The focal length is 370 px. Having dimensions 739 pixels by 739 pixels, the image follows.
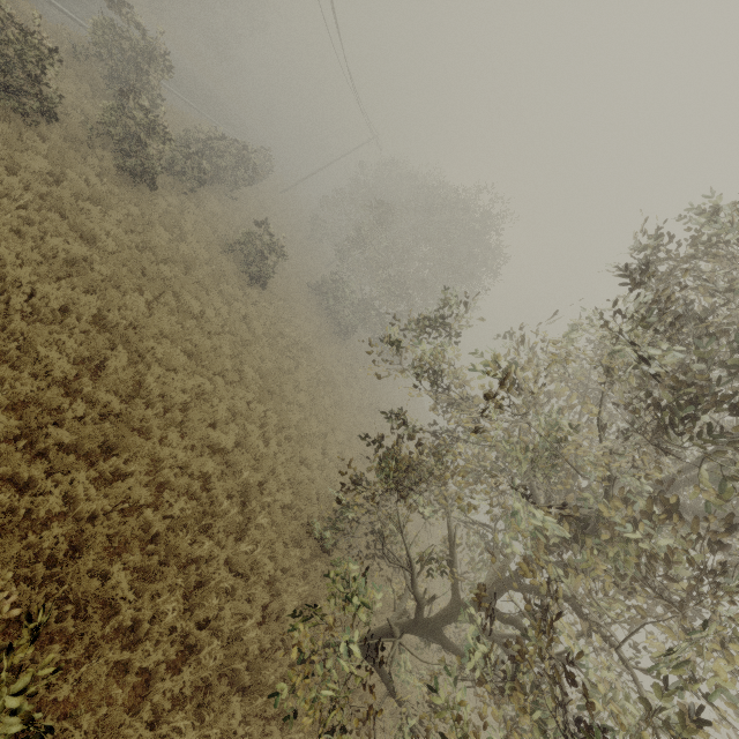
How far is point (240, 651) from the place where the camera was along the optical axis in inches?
285

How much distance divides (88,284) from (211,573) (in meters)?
7.64

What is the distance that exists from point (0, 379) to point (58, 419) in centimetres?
113

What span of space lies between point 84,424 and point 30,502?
1810mm

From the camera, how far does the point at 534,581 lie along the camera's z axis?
5121 millimetres

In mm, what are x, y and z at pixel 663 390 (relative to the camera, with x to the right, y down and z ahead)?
(3380, 246, 4250)

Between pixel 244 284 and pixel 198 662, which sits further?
pixel 244 284

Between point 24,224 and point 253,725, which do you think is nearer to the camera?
point 253,725

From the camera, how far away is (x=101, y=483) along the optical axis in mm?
7301

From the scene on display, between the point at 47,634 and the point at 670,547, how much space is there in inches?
327

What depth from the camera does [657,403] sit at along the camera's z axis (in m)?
3.89

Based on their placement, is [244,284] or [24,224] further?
[244,284]

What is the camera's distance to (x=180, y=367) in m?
10.8

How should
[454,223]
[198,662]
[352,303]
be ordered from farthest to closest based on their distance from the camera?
[352,303]
[454,223]
[198,662]

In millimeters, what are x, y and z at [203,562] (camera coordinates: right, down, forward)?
(-3568, 4165, 7957)

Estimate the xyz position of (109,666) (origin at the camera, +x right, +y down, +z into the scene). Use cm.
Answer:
(-397, 453, 563)

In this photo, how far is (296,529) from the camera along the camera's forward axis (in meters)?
10.9

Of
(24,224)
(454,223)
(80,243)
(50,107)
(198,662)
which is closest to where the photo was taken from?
(198,662)

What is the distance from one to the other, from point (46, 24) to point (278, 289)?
13.9m

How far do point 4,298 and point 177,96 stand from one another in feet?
87.9

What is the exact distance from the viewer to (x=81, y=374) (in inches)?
323
